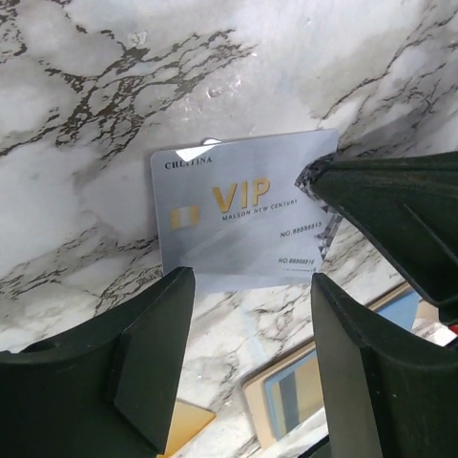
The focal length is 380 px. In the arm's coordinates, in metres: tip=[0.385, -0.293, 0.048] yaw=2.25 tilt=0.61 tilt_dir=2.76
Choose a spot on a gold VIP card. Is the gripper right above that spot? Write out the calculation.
Gold VIP card: pixel (236, 219)
Where the gripper would land: (219, 246)
Error right in the picture ≈ 0.008 m
Error up in the picture ≈ 0.012 m
Picture right, in the arm's axes = (cos(yaw), sin(yaw)) = (cos(2.25), sin(2.25)) = (-0.628, 0.778)
Picture up, in the arm's axes = (-sin(yaw), cos(yaw)) = (-0.778, -0.628)
Move = error right · picture right + error up · picture up = 0.008 · (-0.628, 0.778) + 0.012 · (-0.778, -0.628) = (-0.014, -0.001) m
New position = tip + move = (0.385, -0.293) + (-0.014, -0.001) = (0.371, -0.294) m
Length of the move = √((-0.014)² + (-0.001)²) = 0.014 m
Lined up (within 0.02 m)? 0.014 < 0.02, so yes
